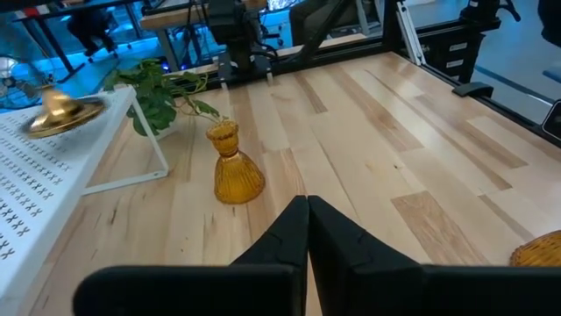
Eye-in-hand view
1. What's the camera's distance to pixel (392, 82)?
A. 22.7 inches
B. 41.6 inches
A.
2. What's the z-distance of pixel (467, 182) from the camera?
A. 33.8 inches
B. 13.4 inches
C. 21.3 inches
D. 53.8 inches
B.
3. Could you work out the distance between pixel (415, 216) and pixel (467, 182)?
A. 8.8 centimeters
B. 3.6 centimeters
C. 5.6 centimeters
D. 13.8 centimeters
A.
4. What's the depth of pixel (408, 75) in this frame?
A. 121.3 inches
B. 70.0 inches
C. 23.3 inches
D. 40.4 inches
C.
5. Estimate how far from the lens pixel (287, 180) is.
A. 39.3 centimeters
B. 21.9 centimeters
A.
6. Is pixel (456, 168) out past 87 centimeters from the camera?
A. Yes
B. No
B.
